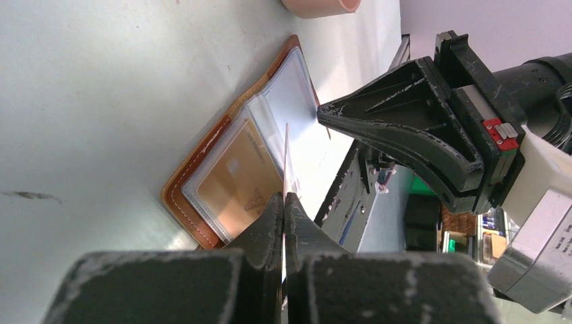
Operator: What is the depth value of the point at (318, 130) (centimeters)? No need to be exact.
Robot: 26 cm
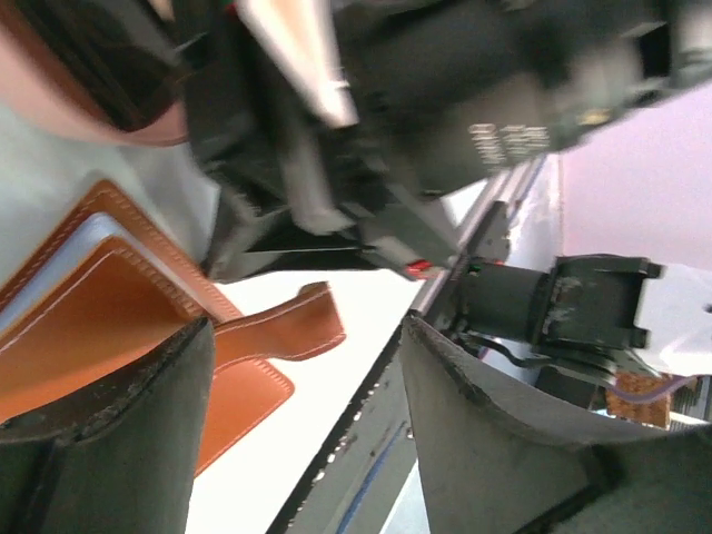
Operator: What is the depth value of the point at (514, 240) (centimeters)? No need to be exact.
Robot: 53 cm
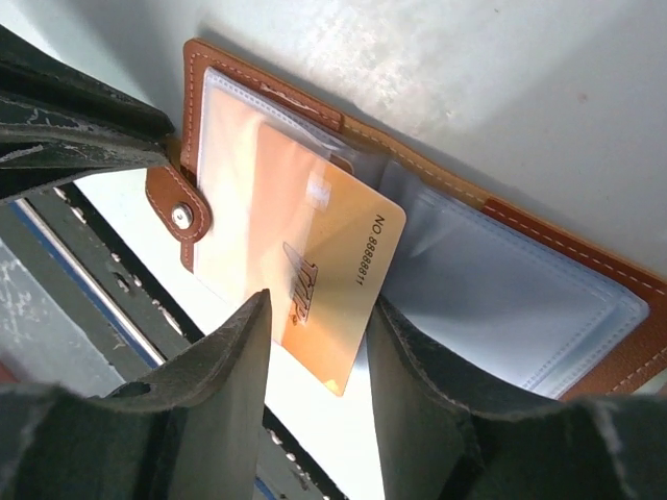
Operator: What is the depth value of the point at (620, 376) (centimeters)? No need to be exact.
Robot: 12 cm
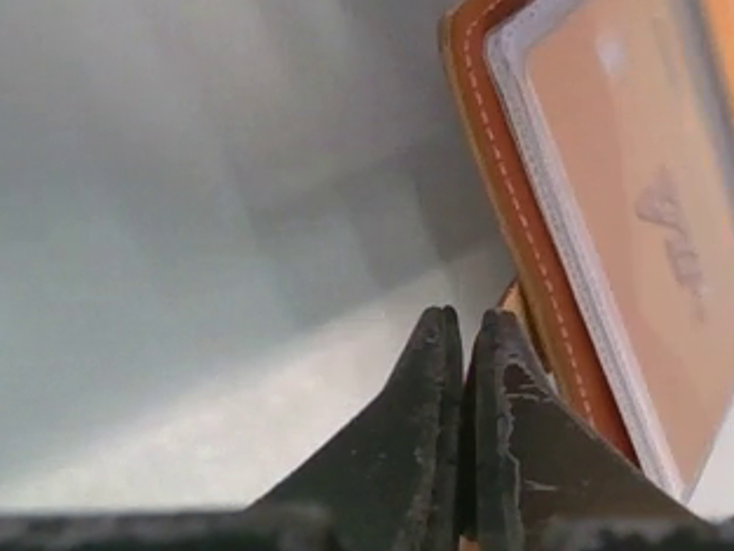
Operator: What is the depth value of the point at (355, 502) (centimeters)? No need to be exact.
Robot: 8 cm
